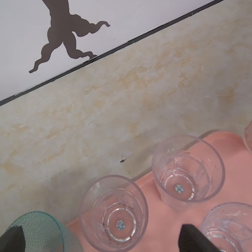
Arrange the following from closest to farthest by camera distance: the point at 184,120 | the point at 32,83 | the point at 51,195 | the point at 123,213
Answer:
the point at 123,213 → the point at 51,195 → the point at 184,120 → the point at 32,83

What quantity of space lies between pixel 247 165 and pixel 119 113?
240 mm

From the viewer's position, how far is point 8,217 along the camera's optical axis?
320mm

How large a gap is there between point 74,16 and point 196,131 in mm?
391

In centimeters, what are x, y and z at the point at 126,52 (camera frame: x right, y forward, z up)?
(-0.3, 53.2, 18.9)

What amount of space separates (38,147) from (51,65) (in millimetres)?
239

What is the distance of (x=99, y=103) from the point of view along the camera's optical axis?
444 millimetres

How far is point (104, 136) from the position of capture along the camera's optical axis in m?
0.395

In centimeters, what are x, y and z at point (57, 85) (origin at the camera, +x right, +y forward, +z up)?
(-18.6, 49.5, 10.3)

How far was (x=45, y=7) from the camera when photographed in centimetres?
43.4

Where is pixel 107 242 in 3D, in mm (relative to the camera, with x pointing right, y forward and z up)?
(-29, 290, -167)

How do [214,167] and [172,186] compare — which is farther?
[172,186]

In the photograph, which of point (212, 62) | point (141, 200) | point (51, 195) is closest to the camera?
point (141, 200)

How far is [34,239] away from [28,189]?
0.164 m

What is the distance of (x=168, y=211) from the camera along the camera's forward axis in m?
0.309

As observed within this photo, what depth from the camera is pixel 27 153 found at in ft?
1.281

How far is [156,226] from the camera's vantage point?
0.298 m

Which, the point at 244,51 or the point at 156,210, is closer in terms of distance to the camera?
the point at 156,210

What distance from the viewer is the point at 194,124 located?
0.389 m

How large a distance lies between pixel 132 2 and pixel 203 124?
36.7 centimetres

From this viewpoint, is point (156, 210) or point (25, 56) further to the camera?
point (25, 56)

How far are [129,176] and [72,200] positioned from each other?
110 mm

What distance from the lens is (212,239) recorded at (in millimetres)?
285
